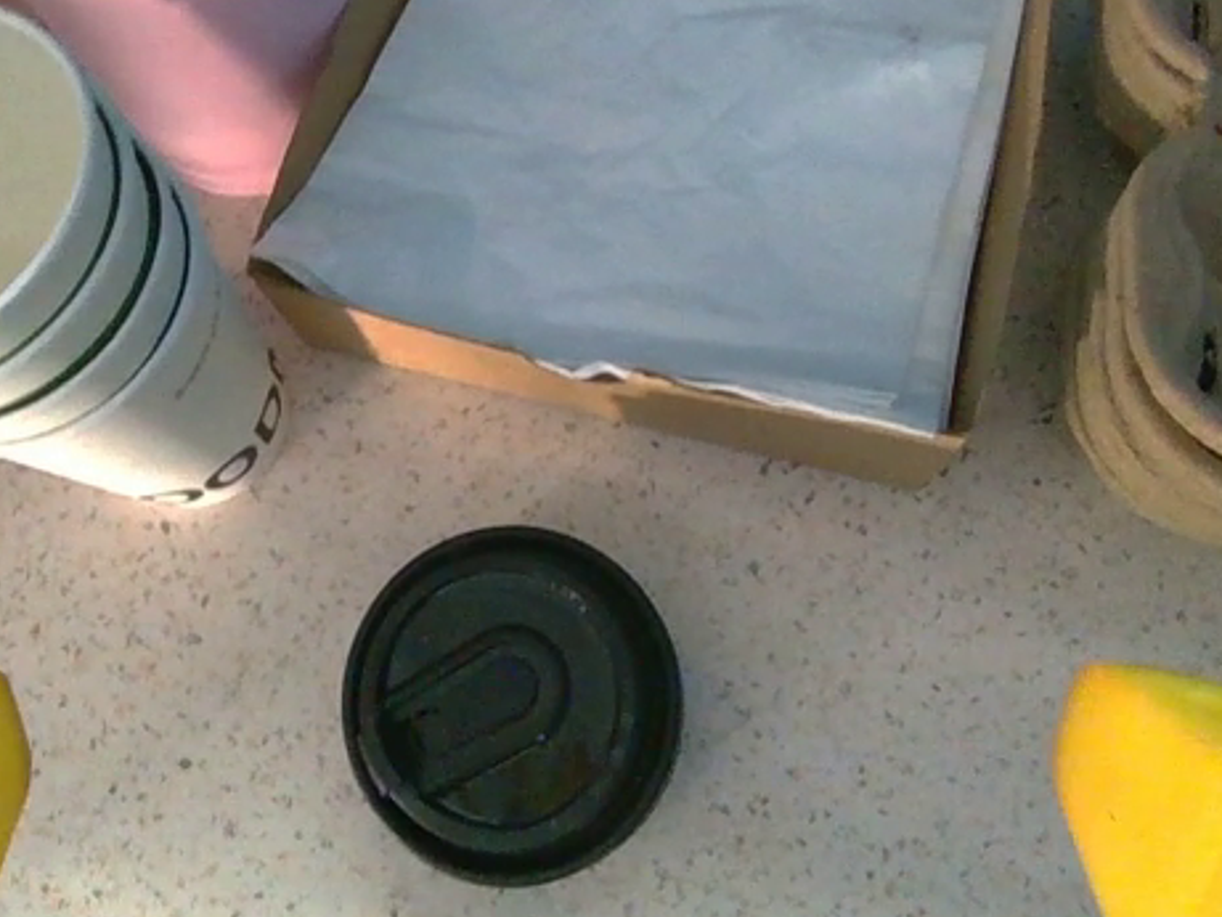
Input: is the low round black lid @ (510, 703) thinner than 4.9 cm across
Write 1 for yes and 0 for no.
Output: 0
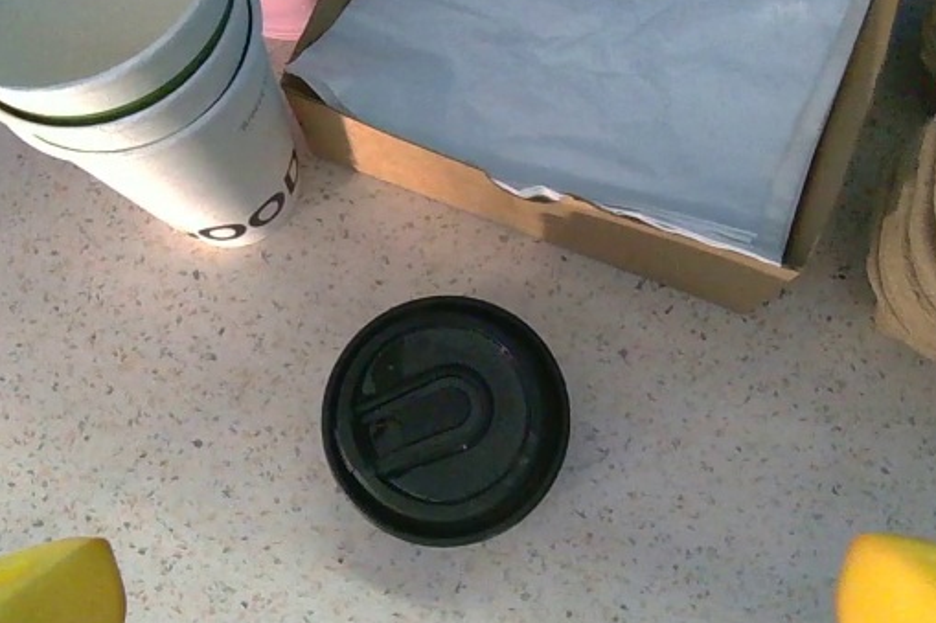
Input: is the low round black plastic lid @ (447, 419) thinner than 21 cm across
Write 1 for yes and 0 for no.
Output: 1
